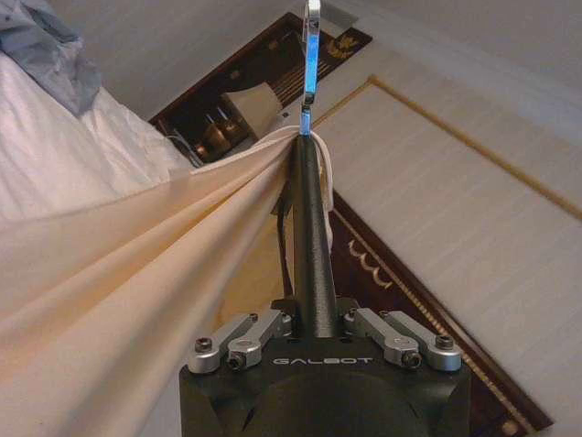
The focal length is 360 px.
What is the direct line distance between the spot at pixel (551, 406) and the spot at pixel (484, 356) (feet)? 0.9
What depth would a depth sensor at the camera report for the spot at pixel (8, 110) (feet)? 2.1
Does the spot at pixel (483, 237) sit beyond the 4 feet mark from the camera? yes
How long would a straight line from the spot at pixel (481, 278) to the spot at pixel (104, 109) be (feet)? 5.9
